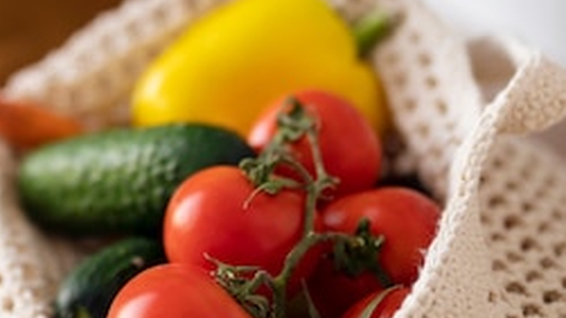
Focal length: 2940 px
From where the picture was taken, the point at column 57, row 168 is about 1.26 meters away.
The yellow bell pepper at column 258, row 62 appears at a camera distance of 1.28 meters.
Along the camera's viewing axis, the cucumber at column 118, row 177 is 1.24 meters out.
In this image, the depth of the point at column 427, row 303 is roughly 1.07 meters.
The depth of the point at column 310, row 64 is 1.27 meters.
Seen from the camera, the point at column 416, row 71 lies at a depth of 1.27 meters.
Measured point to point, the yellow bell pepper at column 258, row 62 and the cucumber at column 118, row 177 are 0.09 meters apart.
